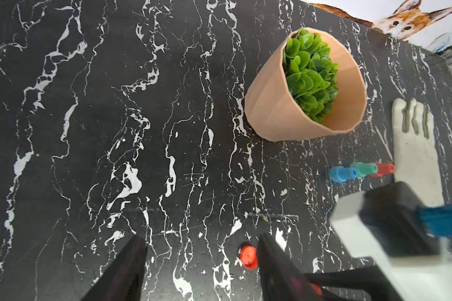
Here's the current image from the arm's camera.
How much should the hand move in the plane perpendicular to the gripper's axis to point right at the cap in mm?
Correction is 62 mm to the right and 194 mm down.
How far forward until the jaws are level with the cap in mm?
120 mm ahead.
